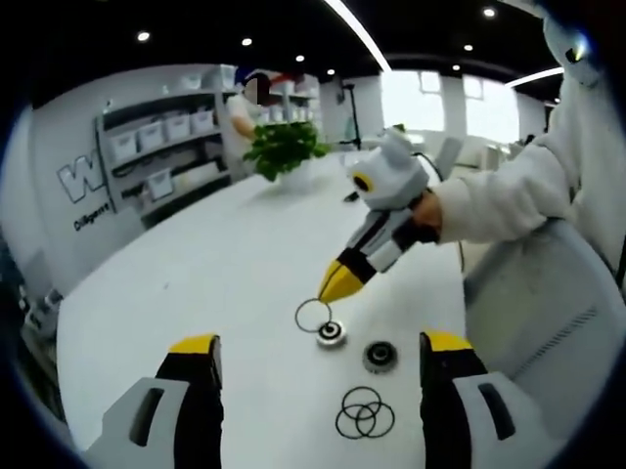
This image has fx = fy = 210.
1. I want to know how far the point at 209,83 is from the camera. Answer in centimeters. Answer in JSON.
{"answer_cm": 177.9}
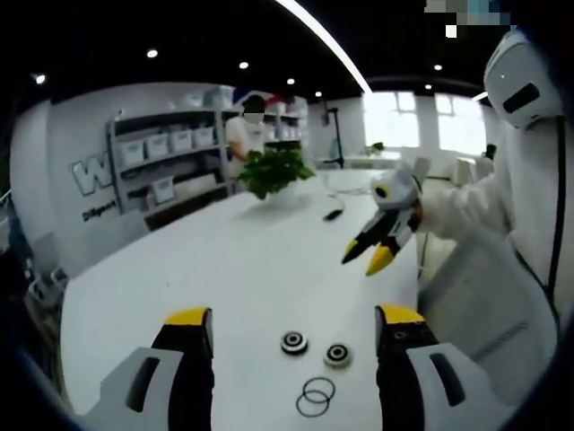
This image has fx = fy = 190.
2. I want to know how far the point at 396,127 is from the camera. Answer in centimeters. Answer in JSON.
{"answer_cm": 411.0}
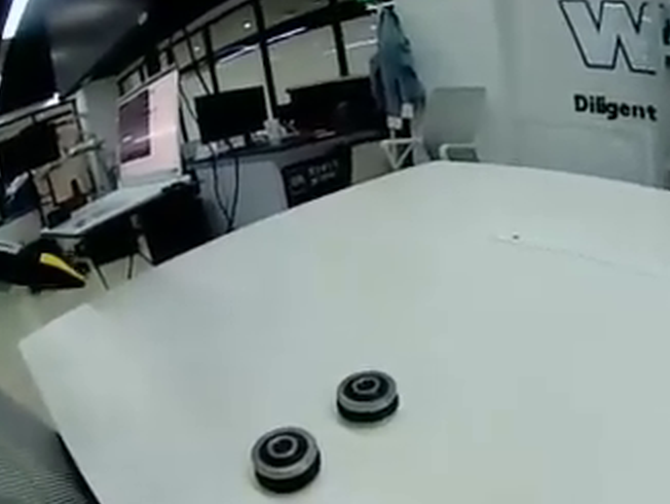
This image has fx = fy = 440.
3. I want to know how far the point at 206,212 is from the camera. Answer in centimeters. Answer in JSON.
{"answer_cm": 276.5}
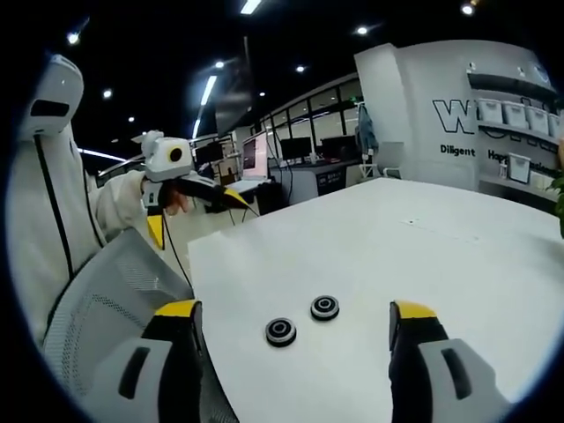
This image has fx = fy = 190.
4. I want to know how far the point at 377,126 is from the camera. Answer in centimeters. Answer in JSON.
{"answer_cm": 220.1}
